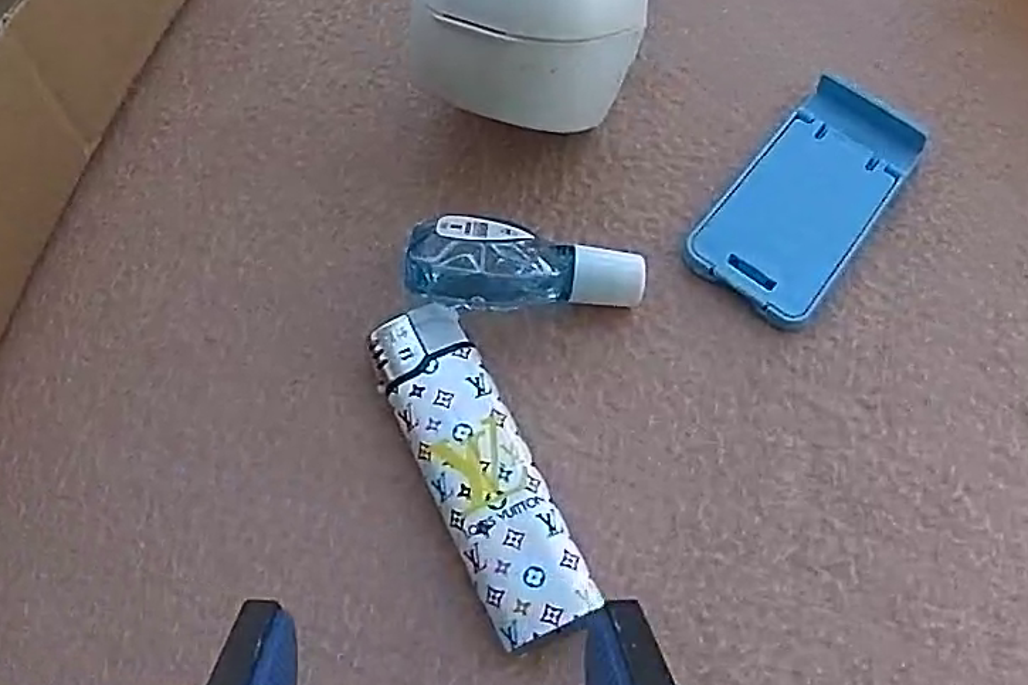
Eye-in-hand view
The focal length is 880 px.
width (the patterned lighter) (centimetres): 2.3
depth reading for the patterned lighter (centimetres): 18.7
